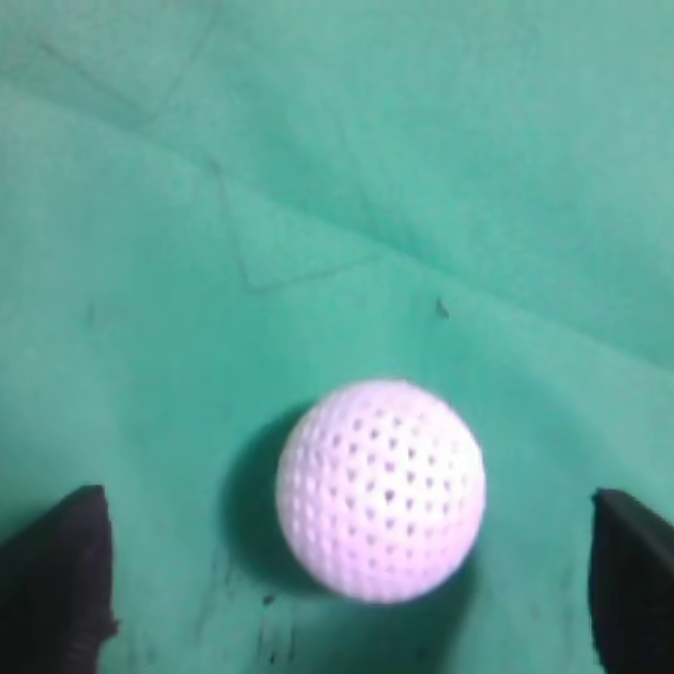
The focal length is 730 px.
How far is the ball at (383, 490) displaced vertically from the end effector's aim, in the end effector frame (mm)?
down 11 millimeters

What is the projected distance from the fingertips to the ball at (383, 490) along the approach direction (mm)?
about 12 millimeters

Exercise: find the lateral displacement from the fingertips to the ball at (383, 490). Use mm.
right 7 millimeters

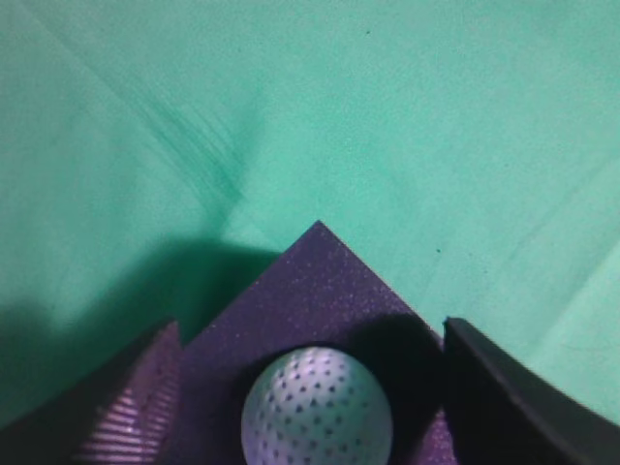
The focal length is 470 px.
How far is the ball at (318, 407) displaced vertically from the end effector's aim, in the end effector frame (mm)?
down 20 millimeters

